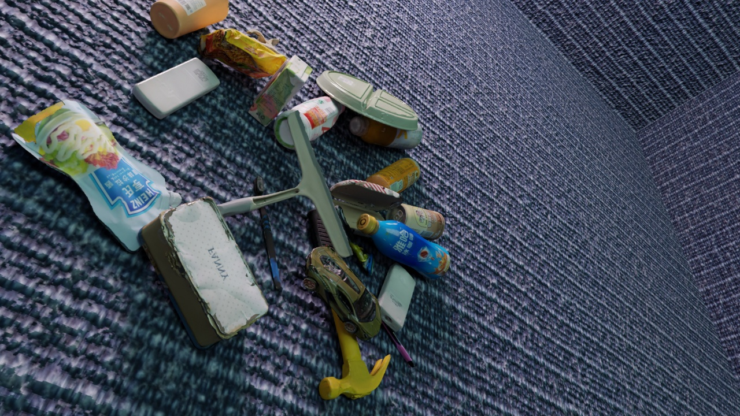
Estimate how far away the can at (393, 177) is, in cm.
105.1
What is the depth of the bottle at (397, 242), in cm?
93.6
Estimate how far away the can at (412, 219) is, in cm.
103.0
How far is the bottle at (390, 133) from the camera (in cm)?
111.8
